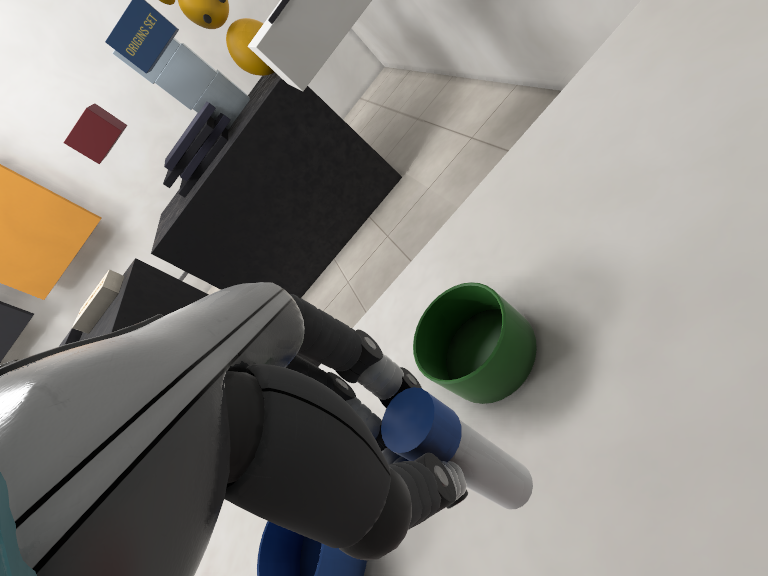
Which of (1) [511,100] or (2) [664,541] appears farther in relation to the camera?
(1) [511,100]

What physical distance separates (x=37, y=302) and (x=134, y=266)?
8.339ft

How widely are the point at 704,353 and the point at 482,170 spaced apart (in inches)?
62.11

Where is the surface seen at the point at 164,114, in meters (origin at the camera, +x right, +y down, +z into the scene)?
(-1.534, -1.212, 2.849)

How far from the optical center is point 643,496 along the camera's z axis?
0.787 ft

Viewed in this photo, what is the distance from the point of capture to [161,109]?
2829 mm

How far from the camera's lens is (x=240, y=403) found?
79 millimetres

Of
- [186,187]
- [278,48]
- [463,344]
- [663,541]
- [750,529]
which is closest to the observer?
[750,529]

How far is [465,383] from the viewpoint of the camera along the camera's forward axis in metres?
0.31

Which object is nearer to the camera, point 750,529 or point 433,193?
point 750,529

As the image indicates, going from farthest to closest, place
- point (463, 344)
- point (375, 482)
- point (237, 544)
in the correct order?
point (237, 544) > point (463, 344) > point (375, 482)

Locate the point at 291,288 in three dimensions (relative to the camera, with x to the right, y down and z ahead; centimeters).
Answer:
(-51.1, 0.3, 225.2)

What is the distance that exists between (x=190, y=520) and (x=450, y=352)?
0.34 m

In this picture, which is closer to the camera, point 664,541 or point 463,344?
point 664,541

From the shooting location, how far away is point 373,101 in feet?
9.88

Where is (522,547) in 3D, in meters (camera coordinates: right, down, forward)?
(0.092, 0.172, 0.271)

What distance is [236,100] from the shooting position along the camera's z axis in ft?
6.70

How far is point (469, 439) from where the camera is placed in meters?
0.16

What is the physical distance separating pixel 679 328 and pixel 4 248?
3.75 meters

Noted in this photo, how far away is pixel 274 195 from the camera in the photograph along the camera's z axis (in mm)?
1973

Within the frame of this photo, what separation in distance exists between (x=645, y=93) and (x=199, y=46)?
3132 mm

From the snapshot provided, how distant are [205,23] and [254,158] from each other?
1.854 ft

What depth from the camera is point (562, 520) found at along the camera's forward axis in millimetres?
262
